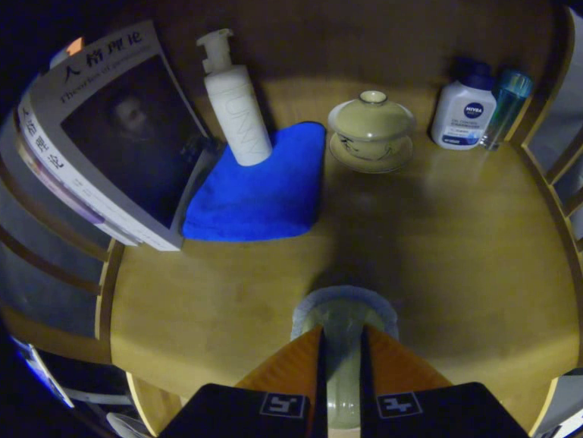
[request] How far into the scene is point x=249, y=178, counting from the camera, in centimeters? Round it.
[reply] 24cm, roughly.
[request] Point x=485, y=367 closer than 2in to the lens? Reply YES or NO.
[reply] NO
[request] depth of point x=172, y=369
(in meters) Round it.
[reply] Roughly 0.17m from the viewpoint.
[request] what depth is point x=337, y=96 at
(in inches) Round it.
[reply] I'd say 9in.
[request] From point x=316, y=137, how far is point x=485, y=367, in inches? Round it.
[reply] They're about 12in apart.
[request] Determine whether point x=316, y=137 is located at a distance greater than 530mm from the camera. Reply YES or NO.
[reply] NO
